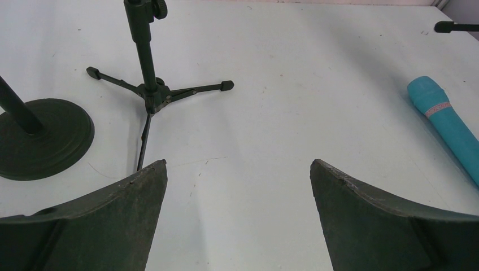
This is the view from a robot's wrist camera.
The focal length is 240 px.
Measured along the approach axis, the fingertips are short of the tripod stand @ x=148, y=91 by 15.6 cm.
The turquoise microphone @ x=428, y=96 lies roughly 41.4 cm from the fingertips.
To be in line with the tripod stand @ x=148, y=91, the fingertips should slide 11.3 cm to the left.
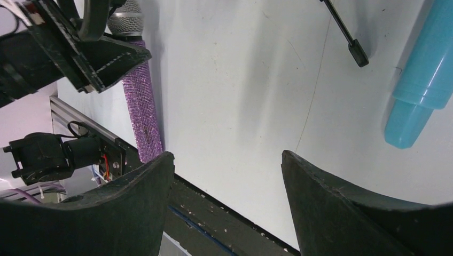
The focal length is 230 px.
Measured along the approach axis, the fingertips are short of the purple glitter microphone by 20.1 cm.
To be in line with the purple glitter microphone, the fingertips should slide 12.9 cm to the left.
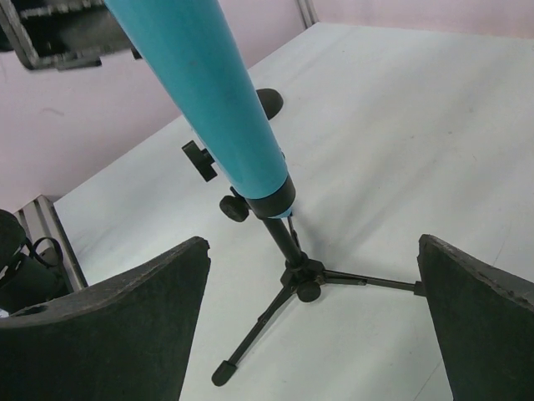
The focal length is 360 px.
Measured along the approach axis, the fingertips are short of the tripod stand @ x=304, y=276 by 7.1 cm.
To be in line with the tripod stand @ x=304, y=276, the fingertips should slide 0.8 cm to the left.
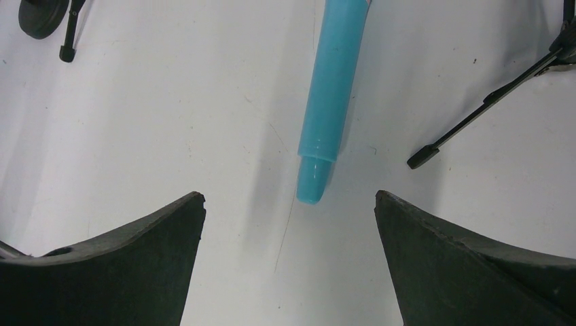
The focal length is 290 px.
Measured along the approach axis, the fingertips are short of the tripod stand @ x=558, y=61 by 8.3 cm.
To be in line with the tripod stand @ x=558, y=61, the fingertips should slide 16.8 cm to the right.
